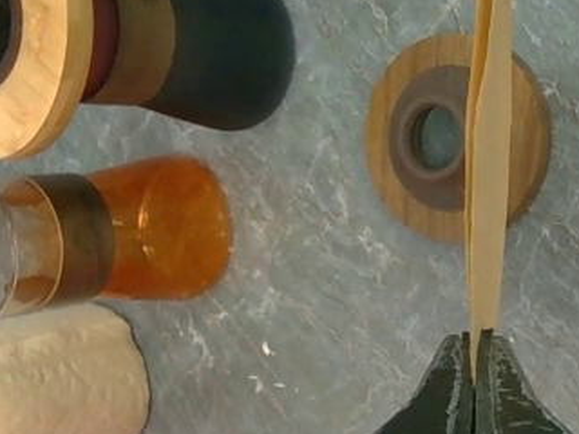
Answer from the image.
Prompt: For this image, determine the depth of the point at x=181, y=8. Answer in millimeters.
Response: The depth is 407 mm.

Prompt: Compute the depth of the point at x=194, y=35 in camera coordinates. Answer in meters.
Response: Approximately 0.410 m.

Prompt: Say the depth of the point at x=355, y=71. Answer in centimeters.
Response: It's 42.3 cm away.

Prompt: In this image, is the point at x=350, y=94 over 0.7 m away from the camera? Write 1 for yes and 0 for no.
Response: 0

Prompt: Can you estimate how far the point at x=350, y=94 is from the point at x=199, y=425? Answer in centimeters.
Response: My estimate is 24.4 cm.

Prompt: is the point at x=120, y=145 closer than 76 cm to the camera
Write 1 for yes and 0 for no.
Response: 1

